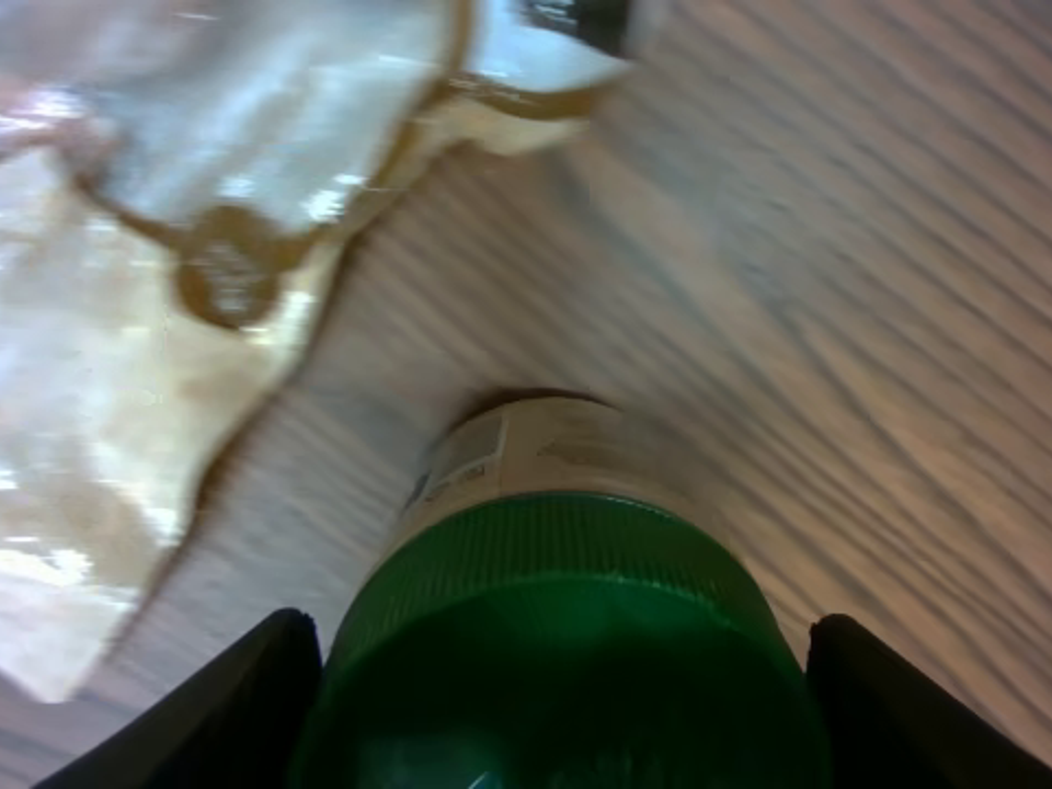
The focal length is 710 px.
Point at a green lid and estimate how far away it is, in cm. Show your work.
Pixel: (562, 656)
Endpoints: (336, 641), (783, 641)
Size in the image = 783 − 336 = 447 px
Real size ≈ 5.1 cm
Depth = focal length × real size ÷ size in the image = 710 × 5.1 ÷ 447 = 8.1 cm
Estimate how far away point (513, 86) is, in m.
0.130
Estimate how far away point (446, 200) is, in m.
0.147
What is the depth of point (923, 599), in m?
0.177
